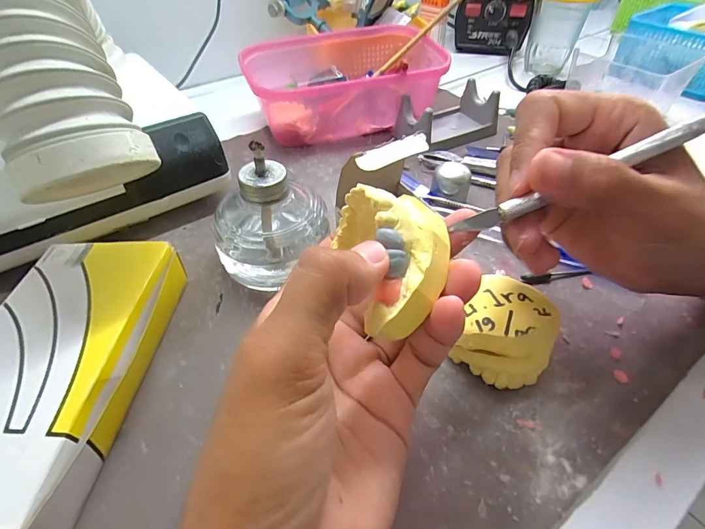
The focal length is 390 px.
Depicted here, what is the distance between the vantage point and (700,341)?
0.228 m

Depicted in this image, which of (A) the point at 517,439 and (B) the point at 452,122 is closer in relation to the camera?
(A) the point at 517,439

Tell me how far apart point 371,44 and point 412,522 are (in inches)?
17.46

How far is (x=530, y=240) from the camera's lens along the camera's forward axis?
0.162 meters

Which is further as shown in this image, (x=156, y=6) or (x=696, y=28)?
(x=156, y=6)

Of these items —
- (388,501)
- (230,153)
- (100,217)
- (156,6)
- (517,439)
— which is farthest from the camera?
(156,6)

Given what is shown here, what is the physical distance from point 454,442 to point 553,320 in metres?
0.079

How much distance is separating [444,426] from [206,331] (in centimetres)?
14.5

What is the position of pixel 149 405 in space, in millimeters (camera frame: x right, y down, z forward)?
(-105, 73, 200)

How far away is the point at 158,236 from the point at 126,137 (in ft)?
0.420

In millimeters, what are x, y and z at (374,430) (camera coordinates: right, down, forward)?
(8, 61, 143)

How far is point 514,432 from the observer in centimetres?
19.1

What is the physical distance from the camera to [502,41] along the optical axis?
56.2 cm

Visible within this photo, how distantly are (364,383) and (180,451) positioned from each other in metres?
0.100

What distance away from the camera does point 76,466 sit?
0.161 m

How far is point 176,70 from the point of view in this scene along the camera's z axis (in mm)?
637

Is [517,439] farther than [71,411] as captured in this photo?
Yes

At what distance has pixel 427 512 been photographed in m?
0.167

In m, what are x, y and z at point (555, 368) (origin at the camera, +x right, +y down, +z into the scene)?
(0.111, 0.057, 0.214)

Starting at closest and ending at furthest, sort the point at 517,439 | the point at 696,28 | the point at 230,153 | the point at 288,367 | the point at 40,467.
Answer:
the point at 288,367
the point at 40,467
the point at 517,439
the point at 230,153
the point at 696,28

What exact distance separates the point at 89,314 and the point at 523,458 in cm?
22.8

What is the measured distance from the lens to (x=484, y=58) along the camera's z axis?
0.576 m

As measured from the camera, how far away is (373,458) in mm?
137
